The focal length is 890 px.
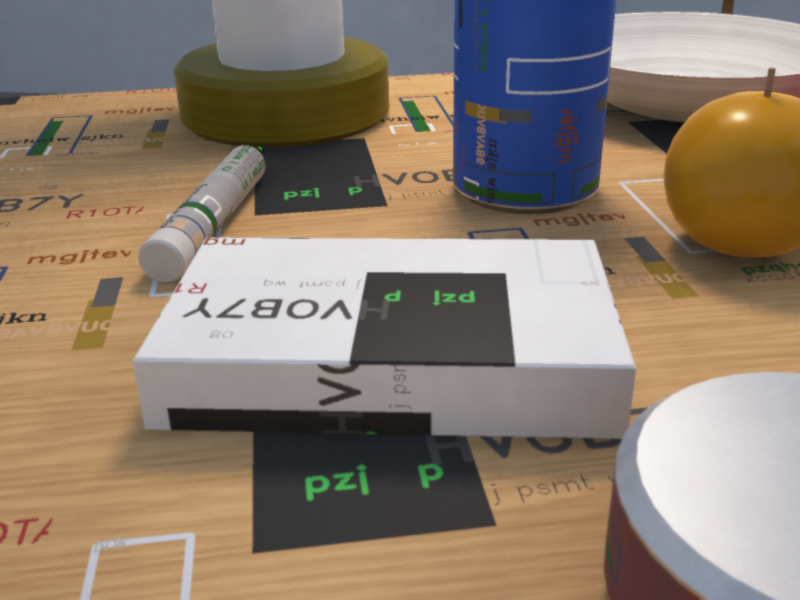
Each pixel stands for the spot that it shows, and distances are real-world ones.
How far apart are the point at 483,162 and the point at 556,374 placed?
6.38 inches

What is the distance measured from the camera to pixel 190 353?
24.2 centimetres

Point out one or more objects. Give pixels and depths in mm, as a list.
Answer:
- bowl (697,55): 568 mm
- box (390,340): 246 mm

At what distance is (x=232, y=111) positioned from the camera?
1.508 ft

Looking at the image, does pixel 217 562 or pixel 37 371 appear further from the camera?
pixel 37 371

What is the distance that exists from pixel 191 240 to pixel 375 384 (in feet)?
0.421

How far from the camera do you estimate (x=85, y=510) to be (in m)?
0.223

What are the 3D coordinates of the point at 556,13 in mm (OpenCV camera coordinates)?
(60, -109, 341)

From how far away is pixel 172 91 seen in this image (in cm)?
57.1

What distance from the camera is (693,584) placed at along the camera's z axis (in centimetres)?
15.7

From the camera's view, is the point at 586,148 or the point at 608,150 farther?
the point at 608,150

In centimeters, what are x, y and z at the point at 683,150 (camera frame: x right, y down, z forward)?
(10.4, -5.5, 32.6)

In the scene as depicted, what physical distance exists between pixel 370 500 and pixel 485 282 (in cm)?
8.3

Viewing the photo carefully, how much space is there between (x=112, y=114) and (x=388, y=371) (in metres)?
0.359

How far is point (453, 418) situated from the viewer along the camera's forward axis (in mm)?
244

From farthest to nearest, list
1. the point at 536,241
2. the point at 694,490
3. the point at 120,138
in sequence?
the point at 120,138 → the point at 536,241 → the point at 694,490

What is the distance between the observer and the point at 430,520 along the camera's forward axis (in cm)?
21.8

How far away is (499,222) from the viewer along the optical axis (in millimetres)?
377
